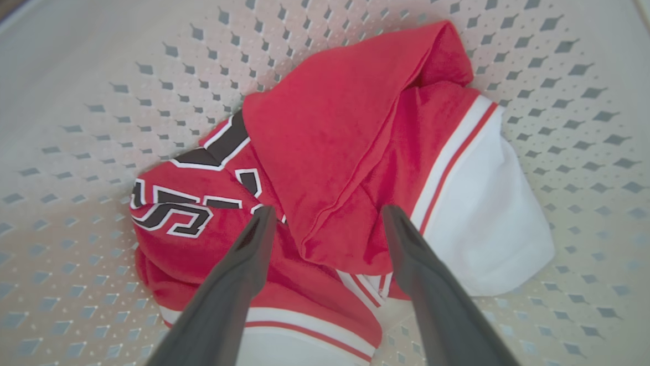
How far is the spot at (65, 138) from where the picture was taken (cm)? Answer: 9.3 cm
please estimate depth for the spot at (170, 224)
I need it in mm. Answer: 165 mm
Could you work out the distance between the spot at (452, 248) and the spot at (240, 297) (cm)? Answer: 14.8 cm
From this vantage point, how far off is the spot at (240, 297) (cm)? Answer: 7.3 cm
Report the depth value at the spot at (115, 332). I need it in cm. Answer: 13.9 cm
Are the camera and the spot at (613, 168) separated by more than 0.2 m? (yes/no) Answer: no
